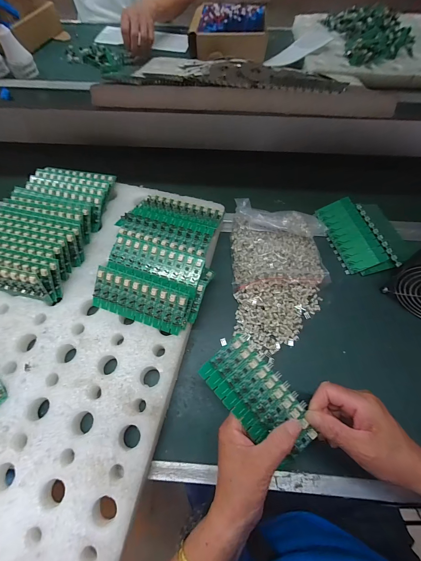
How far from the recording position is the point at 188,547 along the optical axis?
0.244m

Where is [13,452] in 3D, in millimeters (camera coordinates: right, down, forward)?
(-228, 200, 297)

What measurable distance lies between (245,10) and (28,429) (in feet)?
3.634

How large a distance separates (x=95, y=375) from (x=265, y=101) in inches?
20.30

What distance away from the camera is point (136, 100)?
503 millimetres

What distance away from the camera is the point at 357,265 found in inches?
17.25

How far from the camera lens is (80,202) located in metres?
0.421

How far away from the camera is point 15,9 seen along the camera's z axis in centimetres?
75.9

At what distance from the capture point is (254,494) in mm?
237

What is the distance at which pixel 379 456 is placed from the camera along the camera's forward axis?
9.43 inches

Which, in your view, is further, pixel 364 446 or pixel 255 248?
pixel 255 248

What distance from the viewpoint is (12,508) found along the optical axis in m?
0.274

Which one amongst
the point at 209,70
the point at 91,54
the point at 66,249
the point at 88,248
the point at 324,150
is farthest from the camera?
the point at 91,54

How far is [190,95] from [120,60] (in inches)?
18.70

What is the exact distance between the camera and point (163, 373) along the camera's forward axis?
337 mm

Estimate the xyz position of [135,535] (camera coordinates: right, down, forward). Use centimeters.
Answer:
(-22.5, 77.0, 77.2)

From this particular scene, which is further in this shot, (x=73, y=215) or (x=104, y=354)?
(x=73, y=215)

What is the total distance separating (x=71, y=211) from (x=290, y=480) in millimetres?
485

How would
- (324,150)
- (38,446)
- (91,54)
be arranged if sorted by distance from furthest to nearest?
(91,54) > (324,150) > (38,446)

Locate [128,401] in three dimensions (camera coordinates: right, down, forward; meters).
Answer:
(-0.103, 0.152, 0.322)

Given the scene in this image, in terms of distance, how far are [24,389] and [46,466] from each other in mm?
98

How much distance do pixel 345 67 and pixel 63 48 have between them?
82.4 cm

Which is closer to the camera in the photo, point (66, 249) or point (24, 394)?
point (24, 394)
